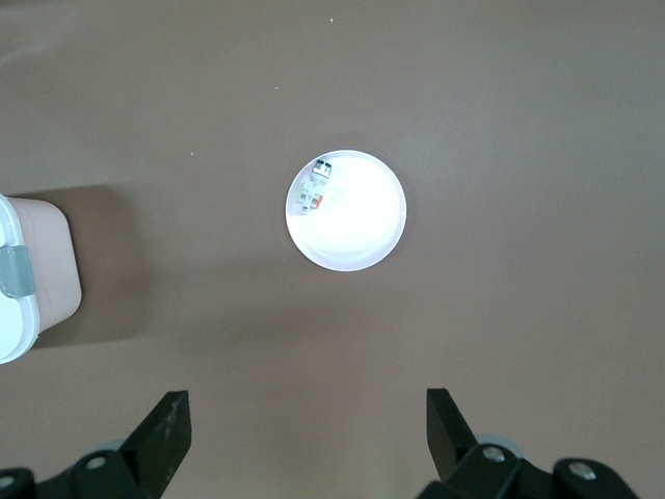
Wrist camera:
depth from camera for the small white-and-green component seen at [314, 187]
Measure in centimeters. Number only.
59.4
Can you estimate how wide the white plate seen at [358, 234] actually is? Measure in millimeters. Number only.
186
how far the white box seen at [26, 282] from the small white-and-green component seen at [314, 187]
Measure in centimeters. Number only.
39.5
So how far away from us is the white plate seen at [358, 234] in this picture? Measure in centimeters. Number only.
63.0
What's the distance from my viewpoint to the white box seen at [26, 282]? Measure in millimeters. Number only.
506
